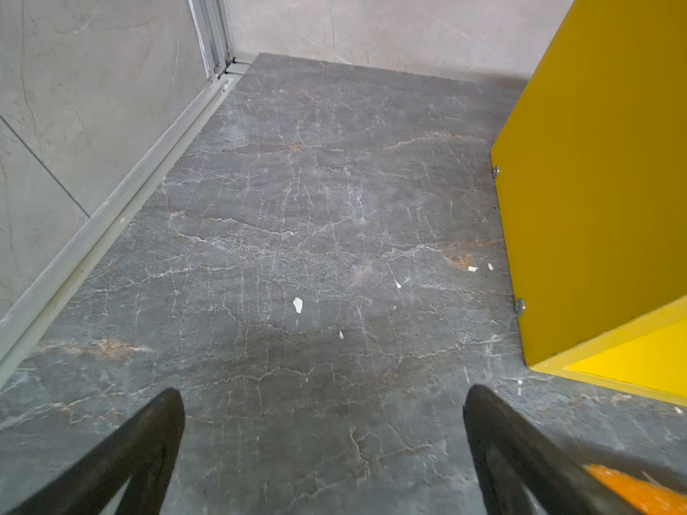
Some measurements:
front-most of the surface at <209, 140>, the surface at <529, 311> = the surface at <529, 311>
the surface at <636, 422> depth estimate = 175 mm
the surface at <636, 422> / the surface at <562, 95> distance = 185 mm
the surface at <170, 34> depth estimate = 322 mm
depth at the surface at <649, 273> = 121 mm
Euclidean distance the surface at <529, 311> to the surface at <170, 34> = 449 mm
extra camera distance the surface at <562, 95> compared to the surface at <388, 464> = 39 mm
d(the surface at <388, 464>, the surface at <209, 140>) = 291 mm
